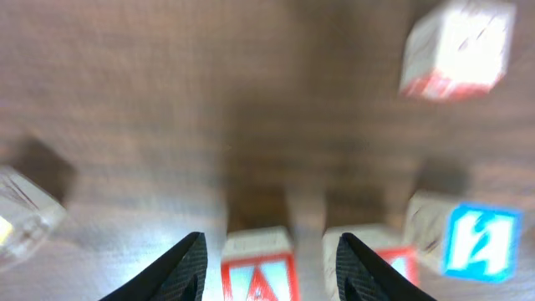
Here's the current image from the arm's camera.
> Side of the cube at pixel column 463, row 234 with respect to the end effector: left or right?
Hmm, right.
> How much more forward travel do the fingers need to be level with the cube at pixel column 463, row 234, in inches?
Looks like 0.6 inches.
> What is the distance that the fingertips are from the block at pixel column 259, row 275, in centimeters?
It measures 1.9 centimeters.
